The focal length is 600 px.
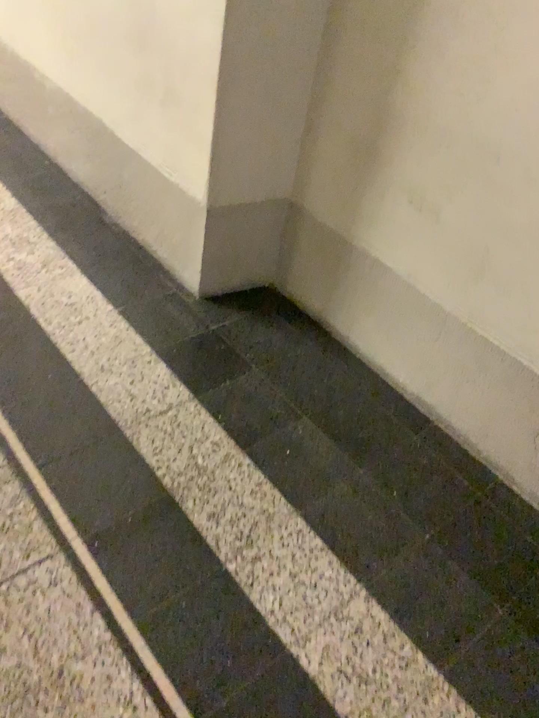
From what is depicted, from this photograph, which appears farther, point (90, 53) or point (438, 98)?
point (90, 53)

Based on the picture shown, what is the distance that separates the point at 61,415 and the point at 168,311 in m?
0.47

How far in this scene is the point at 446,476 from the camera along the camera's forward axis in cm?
144

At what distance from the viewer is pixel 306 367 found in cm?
165

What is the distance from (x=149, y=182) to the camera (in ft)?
5.99

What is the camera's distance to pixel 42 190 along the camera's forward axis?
2.13 meters

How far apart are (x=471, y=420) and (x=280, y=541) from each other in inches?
22.7

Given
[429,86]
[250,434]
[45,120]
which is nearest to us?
[429,86]

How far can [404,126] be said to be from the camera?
53.0 inches

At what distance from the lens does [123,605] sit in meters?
1.10

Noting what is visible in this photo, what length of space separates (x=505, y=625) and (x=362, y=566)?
30 centimetres

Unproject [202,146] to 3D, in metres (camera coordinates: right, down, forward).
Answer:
(-0.17, -0.52, 1.51)

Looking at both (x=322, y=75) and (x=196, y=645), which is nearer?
(x=196, y=645)

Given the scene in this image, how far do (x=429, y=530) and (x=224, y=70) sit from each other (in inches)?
45.0

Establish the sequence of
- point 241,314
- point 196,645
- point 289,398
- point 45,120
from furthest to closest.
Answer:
1. point 45,120
2. point 241,314
3. point 289,398
4. point 196,645

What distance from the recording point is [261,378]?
62.7 inches

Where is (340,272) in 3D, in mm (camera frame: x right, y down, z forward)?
(200, -223, 1672)

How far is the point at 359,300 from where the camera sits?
5.42 ft

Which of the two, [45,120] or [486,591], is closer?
[486,591]

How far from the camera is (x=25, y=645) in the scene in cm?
102

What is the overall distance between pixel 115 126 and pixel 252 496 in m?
1.24

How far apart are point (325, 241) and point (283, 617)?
3.24 feet

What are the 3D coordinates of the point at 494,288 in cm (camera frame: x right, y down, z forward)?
(49, -14, 130)
